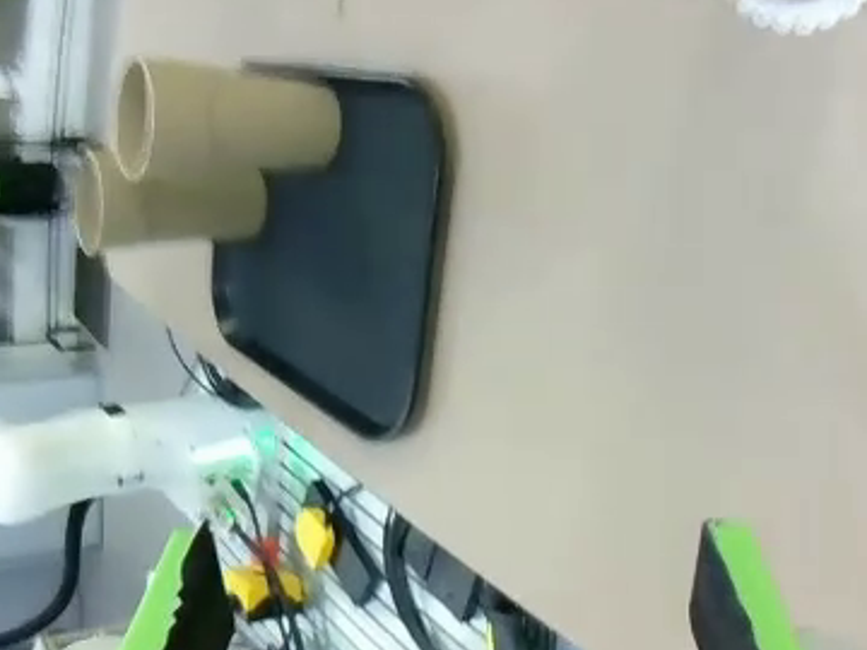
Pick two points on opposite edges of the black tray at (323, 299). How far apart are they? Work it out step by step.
Real span ≈ 26.2 cm
Opposite edges: (308, 397), (352, 73)
Span in pixels = √((352 - 308)² + (397 - 73)²) = 327 px
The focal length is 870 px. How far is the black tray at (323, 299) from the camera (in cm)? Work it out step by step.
Distance from the camera = focal length × real span / span in pixels = 870 × 26.2 / 327 = 69.7 cm
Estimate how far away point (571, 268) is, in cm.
48.3
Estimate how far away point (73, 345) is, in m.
4.254
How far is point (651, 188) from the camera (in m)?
0.436
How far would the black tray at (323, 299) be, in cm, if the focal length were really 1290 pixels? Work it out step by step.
Distance from the camera = focal length × real span / span in pixels = 1290 × 26.2 / 327 = 103.4 cm
